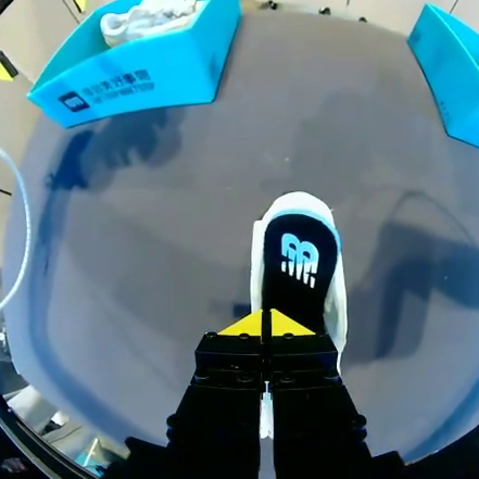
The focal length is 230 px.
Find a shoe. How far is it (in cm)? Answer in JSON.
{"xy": [297, 277], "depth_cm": 17.7}
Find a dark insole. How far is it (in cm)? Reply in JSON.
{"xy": [301, 252], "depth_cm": 16.4}
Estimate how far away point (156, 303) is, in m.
0.26
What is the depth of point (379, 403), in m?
0.23
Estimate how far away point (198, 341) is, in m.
0.25
